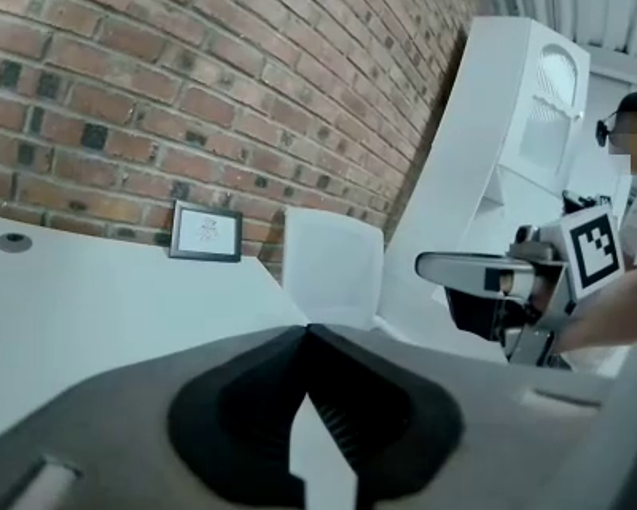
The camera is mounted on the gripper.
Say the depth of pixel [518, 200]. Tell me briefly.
The estimated depth of pixel [518, 200] from the camera is 133.1 centimetres.

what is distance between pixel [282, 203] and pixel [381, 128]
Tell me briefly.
The actual distance between pixel [282, 203] and pixel [381, 128] is close to 41.0 centimetres.

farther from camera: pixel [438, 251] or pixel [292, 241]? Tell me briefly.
Out of pixel [438, 251] and pixel [292, 241], the one further from the camera is pixel [438, 251].

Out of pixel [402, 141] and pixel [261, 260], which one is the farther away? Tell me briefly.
From the camera's viewpoint, the farther of pixel [402, 141] and pixel [261, 260] is pixel [402, 141].

